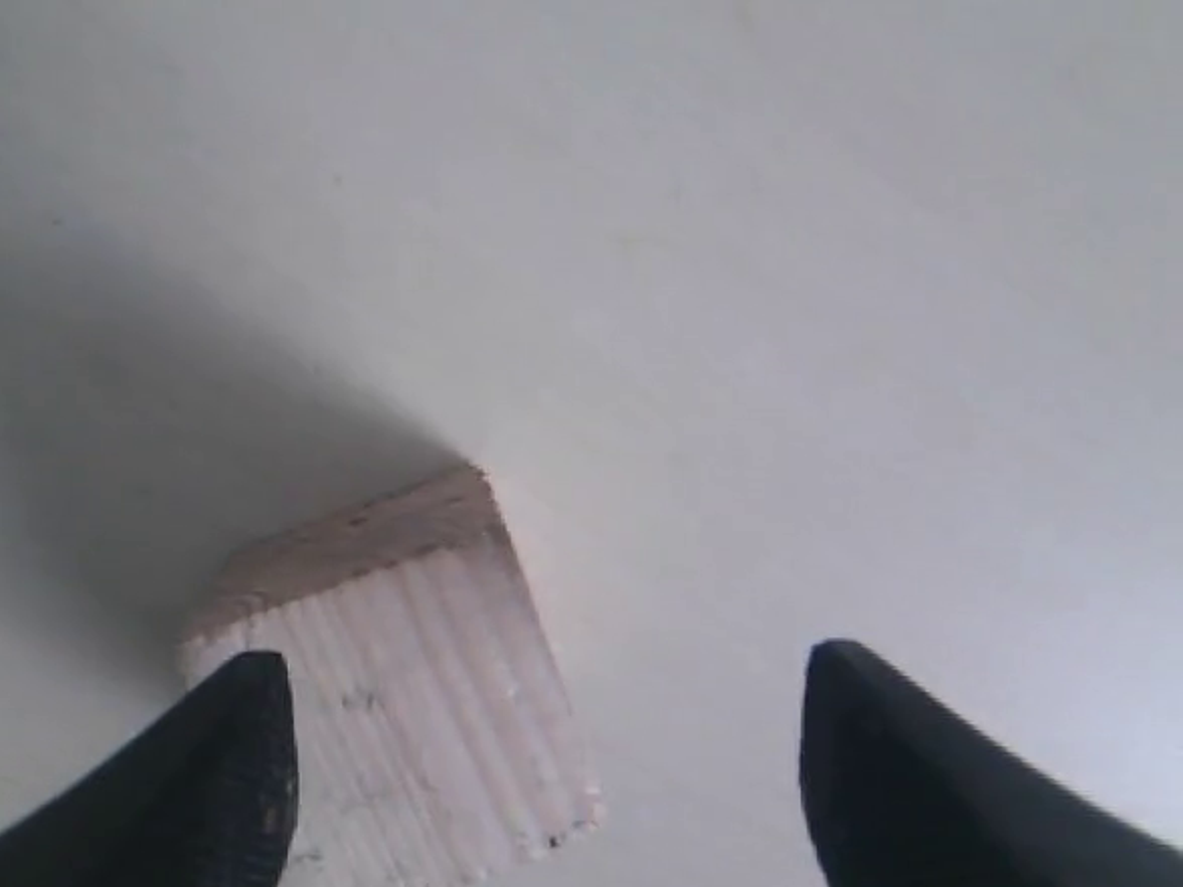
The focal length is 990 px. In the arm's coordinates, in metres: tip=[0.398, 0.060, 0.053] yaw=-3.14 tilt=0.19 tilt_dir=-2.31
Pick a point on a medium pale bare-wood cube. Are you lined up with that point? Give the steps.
Medium pale bare-wood cube: pixel (443, 763)
Where the gripper would land: (520, 627)
Offset right in the image ~ -0.012 m
Offset up in the image ~ -0.020 m
Image right, in the arm's axes = (cos(yaw), sin(yaw)) = (cos(-3.14), sin(-3.14)) = (-1.000, -0.002)
Image up, in the arm's axes = (-sin(yaw), cos(yaw)) = (0.002, -1.000)
Move = offset right * image right + offset up * image up = -0.012 * (-1.000, -0.002) + (-0.020) * (0.002, -1.000) = (0.012, 0.020) m
New position = tip + move = (0.398, 0.060) + (0.012, 0.020) = (0.410, 0.080) m
Distance to move = sqrt(0.012**2 + 0.020**2) = 0.023 m
Lined up (within 0.02 m)? 0.023 >= 0.02, so no
